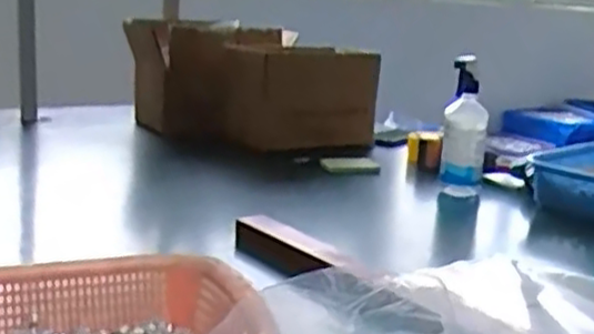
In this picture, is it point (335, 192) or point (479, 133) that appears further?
point (335, 192)

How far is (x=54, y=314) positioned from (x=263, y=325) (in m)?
0.236

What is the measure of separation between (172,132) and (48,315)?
0.976 meters

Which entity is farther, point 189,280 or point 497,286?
point 497,286

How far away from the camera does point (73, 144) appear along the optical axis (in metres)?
1.643

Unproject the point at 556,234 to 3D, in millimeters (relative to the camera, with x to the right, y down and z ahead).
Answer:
(380, 99, 1130)

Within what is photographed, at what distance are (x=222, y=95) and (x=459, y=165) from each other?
449 mm

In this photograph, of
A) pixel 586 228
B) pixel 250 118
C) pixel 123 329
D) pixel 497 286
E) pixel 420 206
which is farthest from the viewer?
pixel 250 118

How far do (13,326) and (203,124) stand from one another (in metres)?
0.866

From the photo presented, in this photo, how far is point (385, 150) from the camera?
5.013 ft

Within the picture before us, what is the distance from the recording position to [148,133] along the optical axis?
1.650 m

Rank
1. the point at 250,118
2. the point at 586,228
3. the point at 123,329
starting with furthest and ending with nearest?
the point at 250,118, the point at 586,228, the point at 123,329

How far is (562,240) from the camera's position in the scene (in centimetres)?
112.1

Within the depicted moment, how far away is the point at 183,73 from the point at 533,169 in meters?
0.592

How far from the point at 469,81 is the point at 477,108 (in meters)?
0.048

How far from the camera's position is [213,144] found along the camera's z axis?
60.59 inches

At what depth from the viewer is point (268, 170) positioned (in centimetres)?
134.0

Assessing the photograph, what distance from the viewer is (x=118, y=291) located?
66.0cm

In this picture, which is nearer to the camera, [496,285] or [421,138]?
[496,285]

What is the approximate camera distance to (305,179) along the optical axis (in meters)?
1.329

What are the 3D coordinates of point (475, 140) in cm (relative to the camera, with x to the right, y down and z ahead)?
(26.9, -4.0, 116.8)

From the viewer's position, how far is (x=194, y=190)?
1.246 m

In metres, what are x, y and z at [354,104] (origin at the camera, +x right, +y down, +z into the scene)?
(0.113, -0.121, 1.525)
